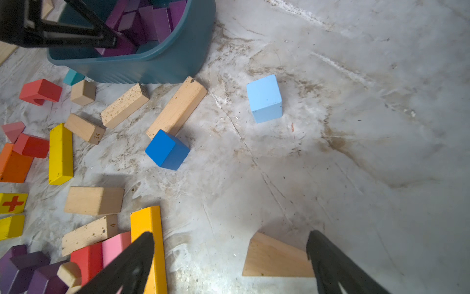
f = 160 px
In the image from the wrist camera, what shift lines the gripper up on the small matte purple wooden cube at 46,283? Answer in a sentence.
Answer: Lining up the fingers on the small matte purple wooden cube at 46,283 means moving them 0.206 m to the left and 0.121 m down.
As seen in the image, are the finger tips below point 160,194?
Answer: Yep.
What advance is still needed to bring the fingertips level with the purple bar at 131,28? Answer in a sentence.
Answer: The forward offset of the purple bar at 131,28 from the gripper's fingertips along the gripper's axis is 0.231 m.
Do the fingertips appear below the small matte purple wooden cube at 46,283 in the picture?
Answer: Nope.
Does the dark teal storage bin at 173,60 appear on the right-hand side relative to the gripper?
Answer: Nope.
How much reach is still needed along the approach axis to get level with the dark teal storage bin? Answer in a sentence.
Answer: Measured along the approach axis, the fingertips are short of the dark teal storage bin by 0.142 m.
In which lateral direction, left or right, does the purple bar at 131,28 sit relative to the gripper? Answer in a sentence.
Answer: The lateral correction needed for the purple bar at 131,28 is to the left.
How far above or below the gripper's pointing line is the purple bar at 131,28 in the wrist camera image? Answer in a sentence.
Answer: For the arm to point straight at the purple bar at 131,28, its up/down shift in the gripper's own frame is 0.125 m up.
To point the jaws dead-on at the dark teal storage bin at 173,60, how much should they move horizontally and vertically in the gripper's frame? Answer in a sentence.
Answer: The gripper should go 0.067 m to the left and 0.085 m up.
